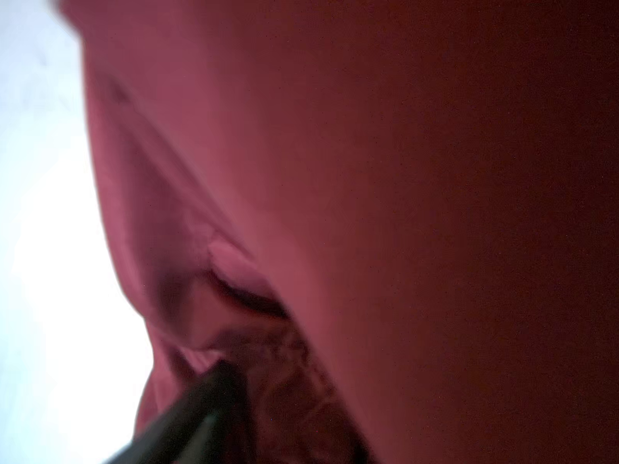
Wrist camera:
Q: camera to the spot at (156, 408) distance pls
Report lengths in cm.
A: 11.2 centimetres.
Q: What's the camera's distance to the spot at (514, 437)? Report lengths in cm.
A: 5.6 centimetres.
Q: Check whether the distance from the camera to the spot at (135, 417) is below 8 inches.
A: Yep.
